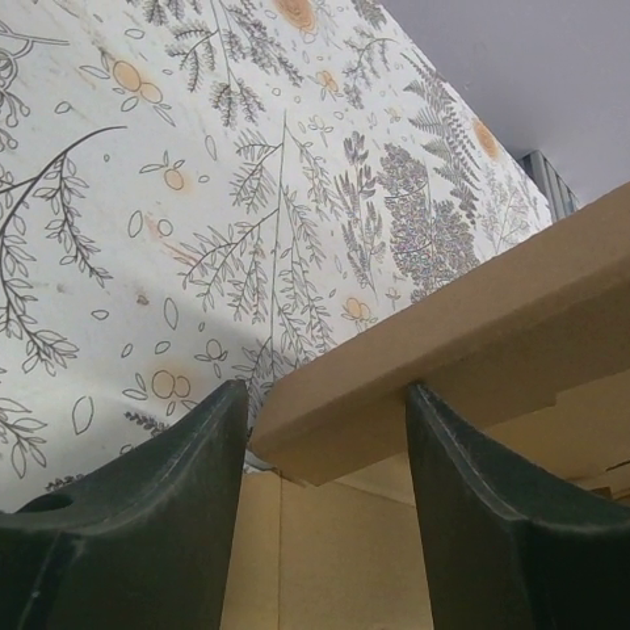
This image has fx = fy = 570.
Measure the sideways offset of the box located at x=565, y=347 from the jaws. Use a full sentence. For the fingers to line up with the box located at x=565, y=347, the hand should shift 56 mm right.
